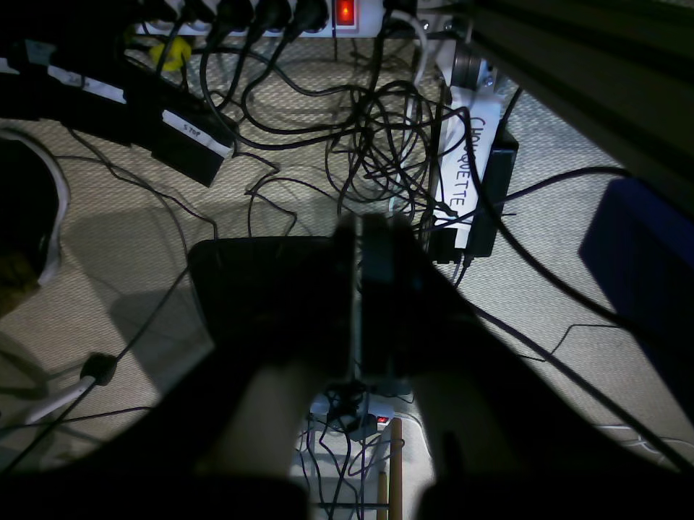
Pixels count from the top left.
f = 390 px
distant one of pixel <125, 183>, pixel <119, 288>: Pixel <119, 288>.
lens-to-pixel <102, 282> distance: 26.0 inches.
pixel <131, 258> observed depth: 24.7 inches.
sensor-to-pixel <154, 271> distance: 25.0 inches.
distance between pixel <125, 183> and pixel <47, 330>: 15.1 inches.
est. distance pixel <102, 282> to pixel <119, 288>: 1.1 inches.
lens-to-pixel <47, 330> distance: 29.2 inches.
